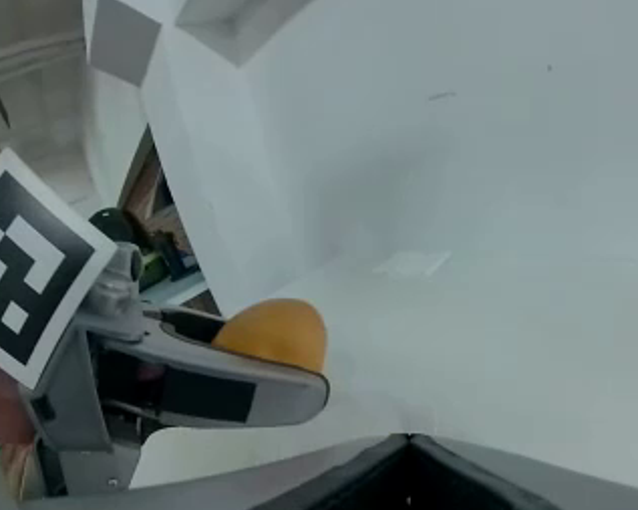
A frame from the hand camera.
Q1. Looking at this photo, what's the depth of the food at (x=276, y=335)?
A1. Around 0.180m

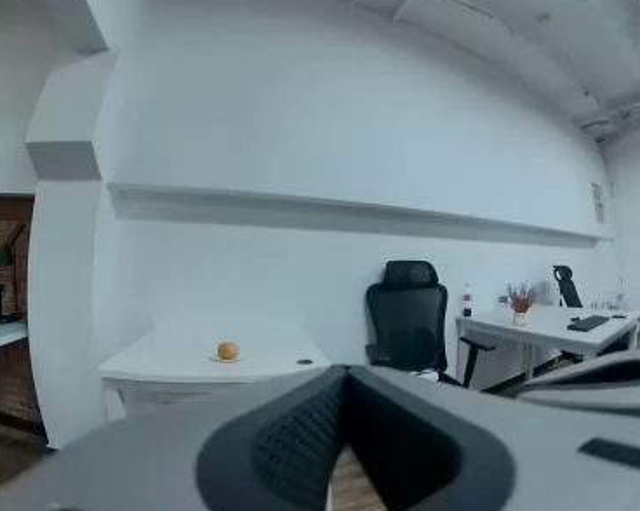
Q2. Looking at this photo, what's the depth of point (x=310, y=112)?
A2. Around 1.361m

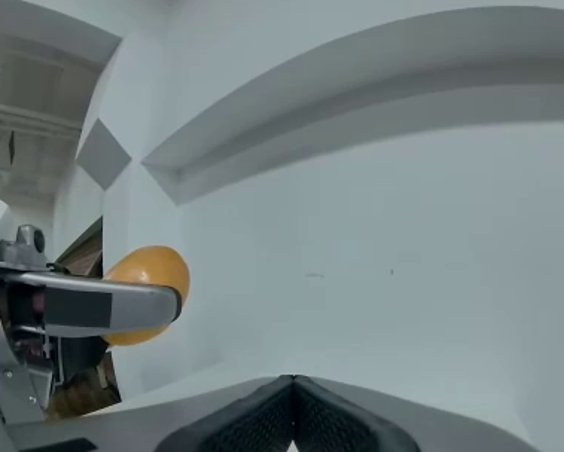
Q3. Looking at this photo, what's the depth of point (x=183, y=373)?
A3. Around 0.730m

